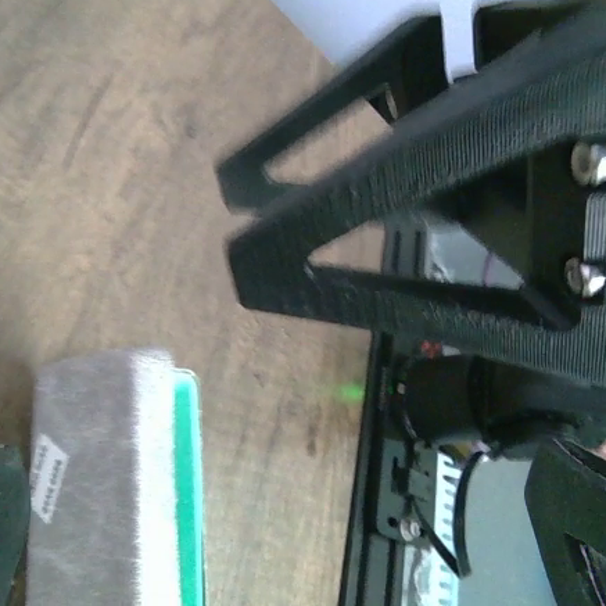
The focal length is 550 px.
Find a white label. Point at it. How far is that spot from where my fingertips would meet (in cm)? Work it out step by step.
Where the fingertips would meet: at (278, 475), depth ≈ 9.5 cm
White label: at (49, 459), depth ≈ 19.9 cm
Forward = object depth − fingertip depth = 19.9 − 9.5 = 10.4 cm
Right of the fingertips ≈ -8.4 cm
Down from the fingertips ≈ 3.2 cm
Straight-line distance = √(forward² + right² + down²) = √(10.4² + (-8.4)² + 3.2²) = 13.7 cm
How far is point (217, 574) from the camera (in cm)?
27.6
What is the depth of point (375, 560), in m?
0.354
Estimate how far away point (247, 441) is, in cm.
31.0
